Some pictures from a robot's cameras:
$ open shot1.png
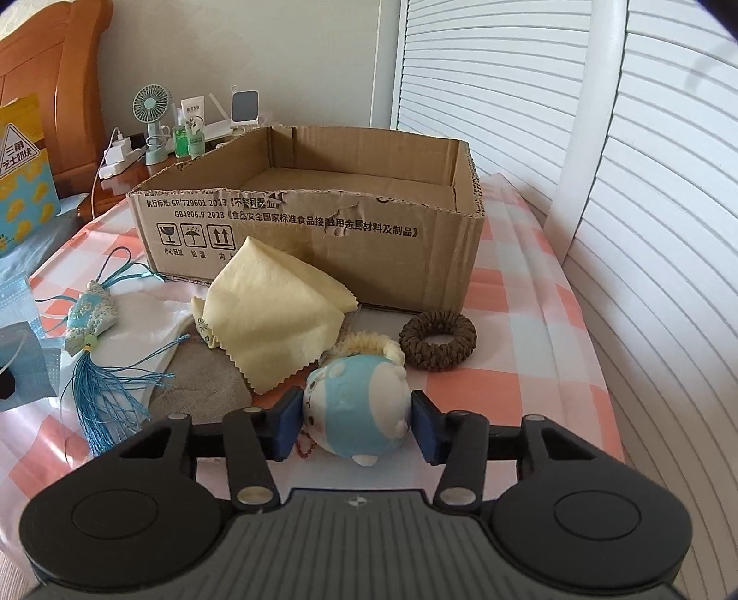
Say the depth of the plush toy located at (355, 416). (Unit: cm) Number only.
11.7
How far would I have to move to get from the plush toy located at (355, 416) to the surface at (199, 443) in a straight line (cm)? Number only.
5.4
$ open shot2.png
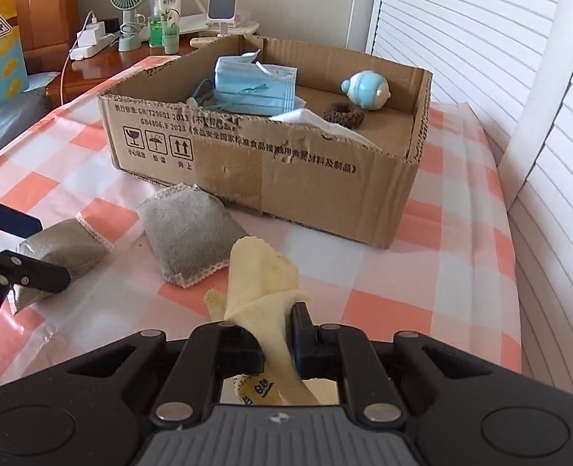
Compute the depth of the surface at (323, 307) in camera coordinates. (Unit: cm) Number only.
21.4
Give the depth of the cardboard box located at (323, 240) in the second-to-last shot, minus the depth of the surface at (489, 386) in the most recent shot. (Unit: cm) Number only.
14.4
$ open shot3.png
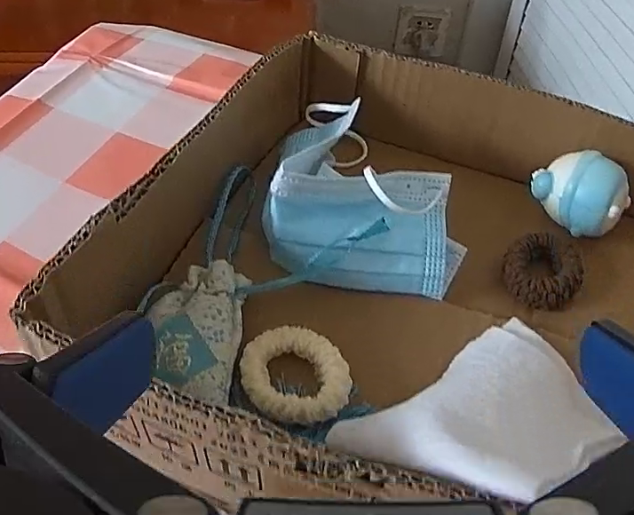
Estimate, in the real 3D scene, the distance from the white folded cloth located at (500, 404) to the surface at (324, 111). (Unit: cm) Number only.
18.8
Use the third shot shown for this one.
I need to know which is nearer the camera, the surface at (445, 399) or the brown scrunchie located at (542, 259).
surface at (445, 399)
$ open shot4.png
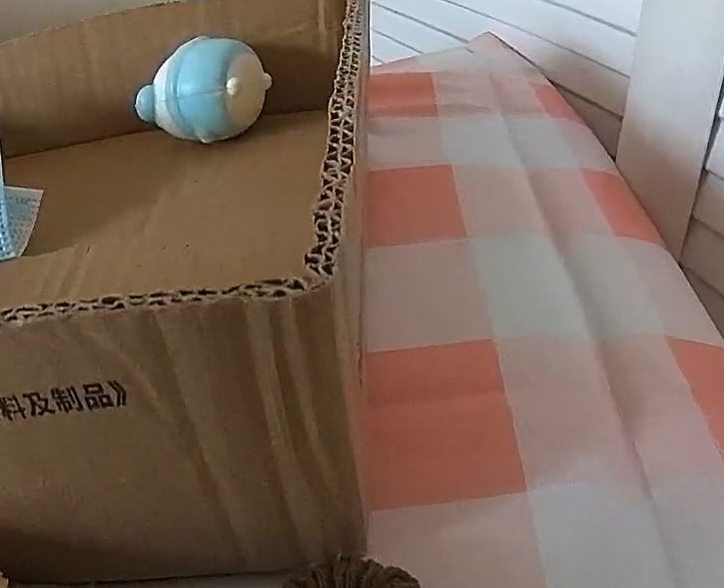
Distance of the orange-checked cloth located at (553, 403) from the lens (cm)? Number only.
19.3
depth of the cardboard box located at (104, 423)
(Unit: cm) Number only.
12.3
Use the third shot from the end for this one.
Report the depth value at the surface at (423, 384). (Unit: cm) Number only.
6.6
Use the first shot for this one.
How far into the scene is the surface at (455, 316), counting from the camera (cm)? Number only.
21.0
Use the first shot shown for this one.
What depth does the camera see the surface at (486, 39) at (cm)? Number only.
42.2
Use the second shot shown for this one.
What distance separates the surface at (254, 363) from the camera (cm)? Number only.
9.6
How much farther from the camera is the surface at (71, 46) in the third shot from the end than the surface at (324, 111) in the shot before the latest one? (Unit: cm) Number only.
35.3
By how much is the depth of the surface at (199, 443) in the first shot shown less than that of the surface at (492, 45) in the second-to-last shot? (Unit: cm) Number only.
94.6
